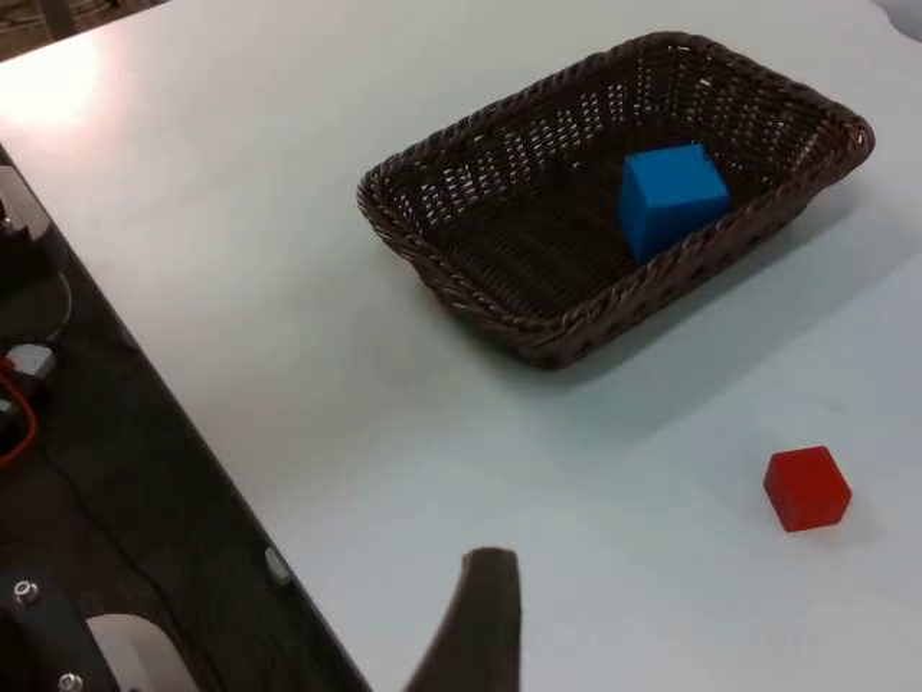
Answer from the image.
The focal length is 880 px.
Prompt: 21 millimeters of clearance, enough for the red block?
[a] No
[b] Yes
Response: [a]

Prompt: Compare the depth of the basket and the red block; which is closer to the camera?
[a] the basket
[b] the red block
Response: [b]

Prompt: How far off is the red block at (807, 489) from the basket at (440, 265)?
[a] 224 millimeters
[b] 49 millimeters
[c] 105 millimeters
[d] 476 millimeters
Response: [a]

